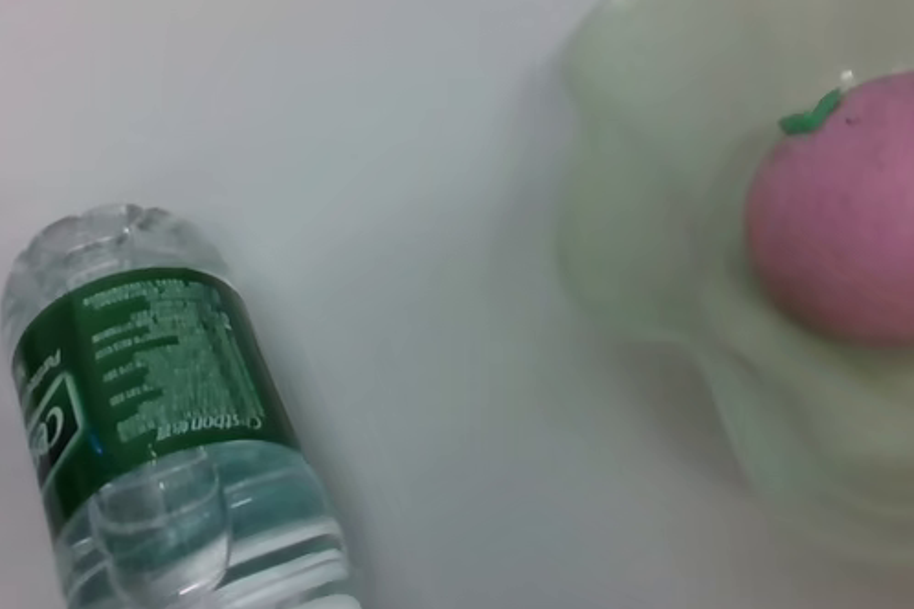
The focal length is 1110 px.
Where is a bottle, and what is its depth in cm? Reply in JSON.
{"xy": [180, 477], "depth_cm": 23.0}
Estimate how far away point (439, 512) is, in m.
0.28
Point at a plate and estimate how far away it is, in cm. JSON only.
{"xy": [659, 37], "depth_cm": 29.5}
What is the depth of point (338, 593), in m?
0.23
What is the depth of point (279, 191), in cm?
34.7
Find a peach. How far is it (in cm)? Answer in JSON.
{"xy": [878, 204], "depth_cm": 24.4}
